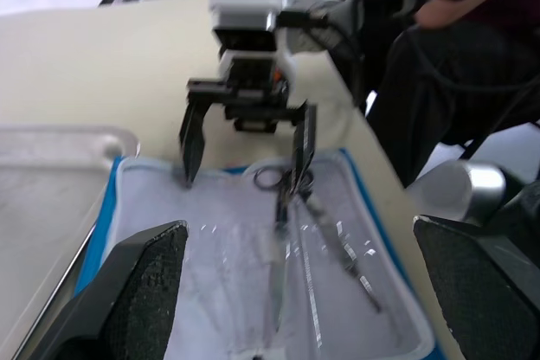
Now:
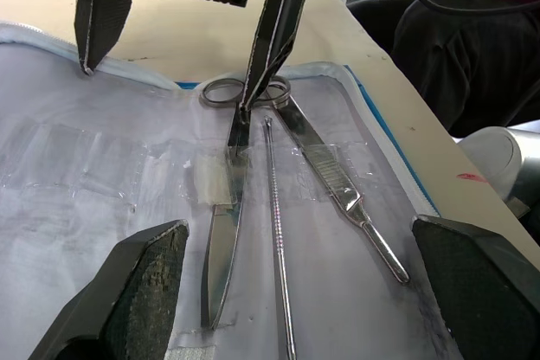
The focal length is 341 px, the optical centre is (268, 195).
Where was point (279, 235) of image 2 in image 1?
[309, 283]
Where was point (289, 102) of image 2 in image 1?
[311, 189]
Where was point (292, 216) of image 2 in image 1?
[316, 273]
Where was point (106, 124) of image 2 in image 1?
[197, 214]
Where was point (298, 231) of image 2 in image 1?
[320, 283]
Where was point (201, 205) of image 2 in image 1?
[264, 269]
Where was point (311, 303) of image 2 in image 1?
[330, 324]
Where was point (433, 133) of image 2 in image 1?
[402, 206]
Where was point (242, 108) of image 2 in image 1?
[279, 196]
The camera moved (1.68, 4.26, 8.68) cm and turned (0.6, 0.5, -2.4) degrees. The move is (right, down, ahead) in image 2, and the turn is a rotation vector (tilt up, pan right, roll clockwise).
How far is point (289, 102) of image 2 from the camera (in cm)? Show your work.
Same point in image 1: (311, 189)
Lens distortion: small
Without the rotation = (311, 189) rotated by (-0.6, -0.5, 2.4) degrees = (308, 194)
Parallax in y = 194 - 102 = 92 px
Pixels from centre = 194 - 195 = -1 px
Depth = (focal length · move down - pixels from centre · move ahead) / parallax = (341 · 4.26 - (-1) · 8.68) / 92 = (1452.66 - (-8.68)) / 92 = 1461.34 / 92 = 15.9 cm
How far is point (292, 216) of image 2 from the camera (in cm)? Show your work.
Same point in image 1: (316, 273)
Lens distortion: small
Without the rotation = (316, 273) rotated by (-0.6, -0.5, 2.4) degrees = (310, 279)
Parallax in y = 279 - 216 = 63 px
Pixels from centre = 279 - 195 = 84 px
Depth = (focal length · move down - pixels from centre · move ahead) / parallax = (341 · 4.26 - 84 · 8.68) / 63 = (1452.66 - 729.12) / 63 = 723.54 / 63 = 11.5 cm
